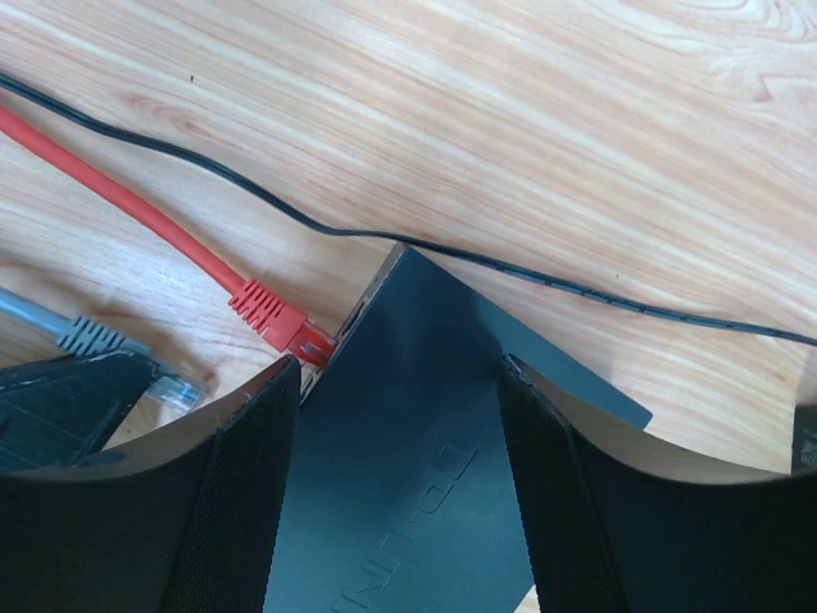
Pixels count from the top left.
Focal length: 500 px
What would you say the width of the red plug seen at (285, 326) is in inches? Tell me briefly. Looks like 0.5 in.
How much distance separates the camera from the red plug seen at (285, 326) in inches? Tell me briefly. 5.9 in from the camera.
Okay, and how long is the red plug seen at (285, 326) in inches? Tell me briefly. About 1.3 in.
